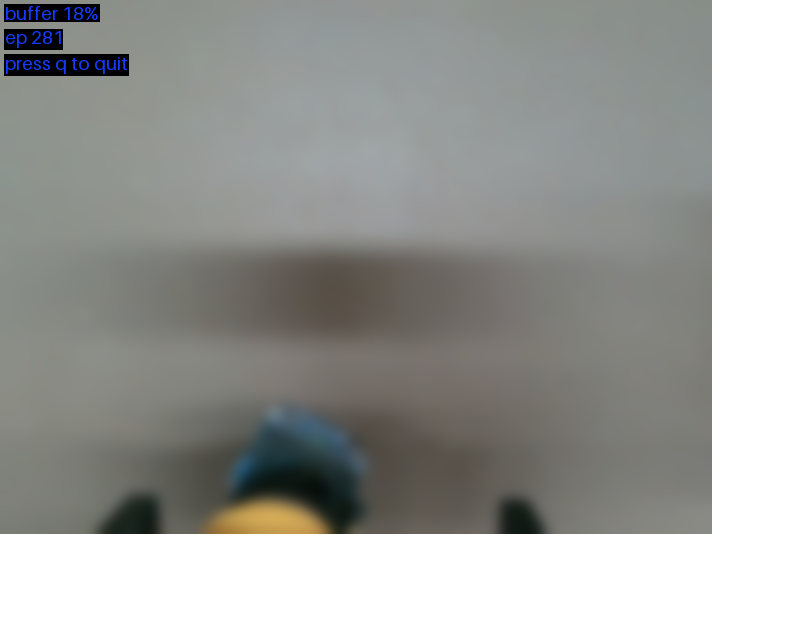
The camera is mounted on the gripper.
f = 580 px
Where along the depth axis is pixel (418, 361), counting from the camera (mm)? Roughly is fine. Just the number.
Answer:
202
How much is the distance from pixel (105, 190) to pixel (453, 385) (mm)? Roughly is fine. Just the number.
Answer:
137
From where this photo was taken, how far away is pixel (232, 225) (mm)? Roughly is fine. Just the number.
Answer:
199
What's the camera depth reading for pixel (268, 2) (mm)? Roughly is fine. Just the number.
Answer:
194
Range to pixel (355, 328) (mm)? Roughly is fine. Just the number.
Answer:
202
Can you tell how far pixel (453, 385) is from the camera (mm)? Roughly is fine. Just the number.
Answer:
203
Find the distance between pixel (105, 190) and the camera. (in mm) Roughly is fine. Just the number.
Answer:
199
